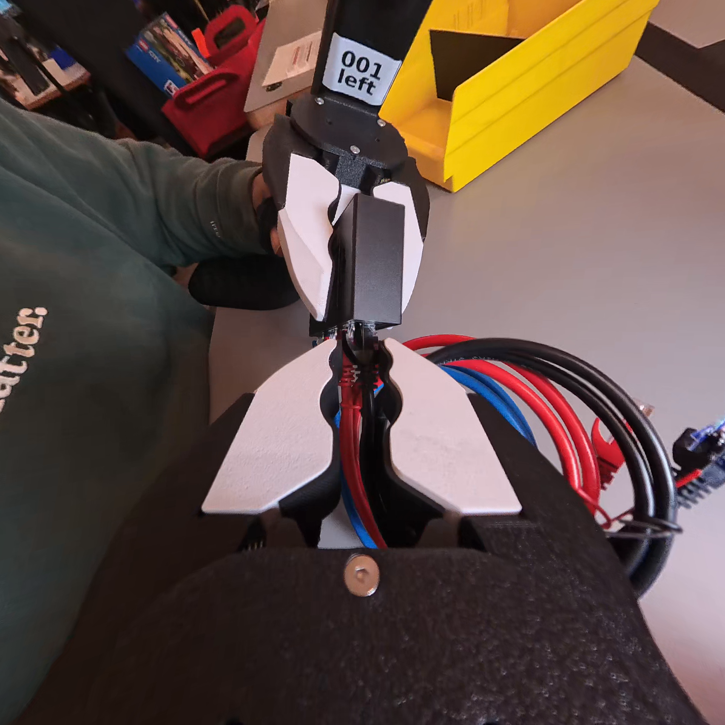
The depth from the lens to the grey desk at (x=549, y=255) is 27.4 centimeters.
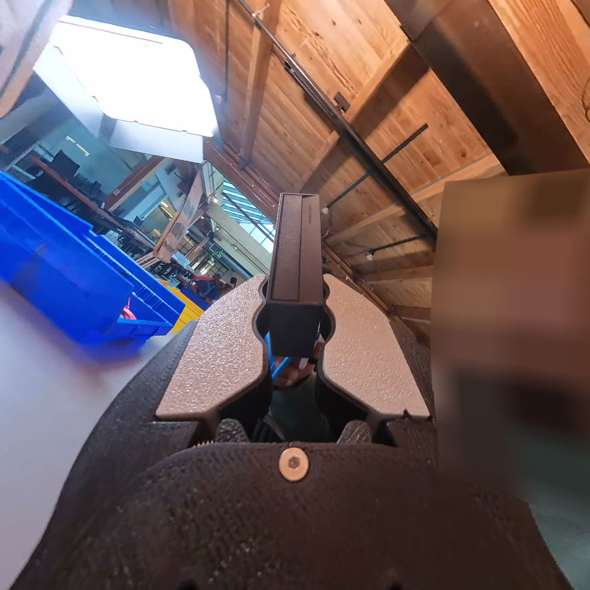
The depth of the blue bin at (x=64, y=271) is 33.8 centimeters.
